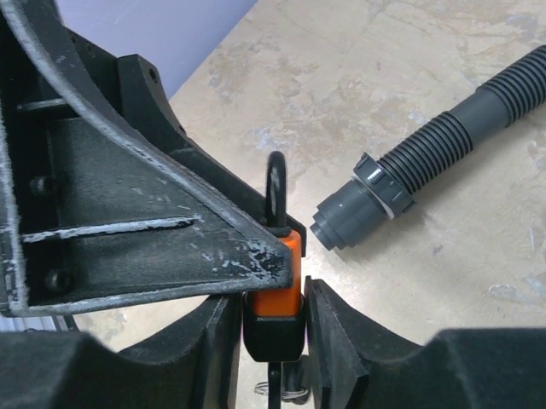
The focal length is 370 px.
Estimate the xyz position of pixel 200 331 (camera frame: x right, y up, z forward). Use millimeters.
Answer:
(-18, -32, 93)

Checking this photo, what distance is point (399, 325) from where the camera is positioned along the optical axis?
32.5cm

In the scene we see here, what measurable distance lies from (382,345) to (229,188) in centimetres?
10.8

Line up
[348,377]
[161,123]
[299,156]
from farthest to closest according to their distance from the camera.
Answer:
[299,156], [161,123], [348,377]

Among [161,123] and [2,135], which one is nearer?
[2,135]

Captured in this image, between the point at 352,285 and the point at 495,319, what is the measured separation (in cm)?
12.2

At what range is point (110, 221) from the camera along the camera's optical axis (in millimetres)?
119

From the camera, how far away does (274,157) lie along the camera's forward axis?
0.134m

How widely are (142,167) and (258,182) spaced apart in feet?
1.133

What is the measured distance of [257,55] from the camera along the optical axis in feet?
1.851

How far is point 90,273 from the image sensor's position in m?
0.122

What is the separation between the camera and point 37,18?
11.1 centimetres

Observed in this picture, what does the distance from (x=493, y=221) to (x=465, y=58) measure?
0.193 metres

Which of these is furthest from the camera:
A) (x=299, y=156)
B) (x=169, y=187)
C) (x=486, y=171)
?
(x=299, y=156)

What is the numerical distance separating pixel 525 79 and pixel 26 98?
1.200 ft

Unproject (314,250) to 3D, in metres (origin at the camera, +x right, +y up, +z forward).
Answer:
(0.044, -0.048, 0.392)

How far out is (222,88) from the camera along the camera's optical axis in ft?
1.873

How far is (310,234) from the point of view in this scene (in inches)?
15.81

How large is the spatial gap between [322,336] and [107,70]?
0.149 meters

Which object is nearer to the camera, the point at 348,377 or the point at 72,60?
the point at 348,377

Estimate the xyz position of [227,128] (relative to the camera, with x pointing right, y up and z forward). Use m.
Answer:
(-0.065, 0.108, 0.530)

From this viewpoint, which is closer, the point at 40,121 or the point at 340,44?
the point at 40,121

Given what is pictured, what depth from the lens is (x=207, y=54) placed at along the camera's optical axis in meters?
0.641
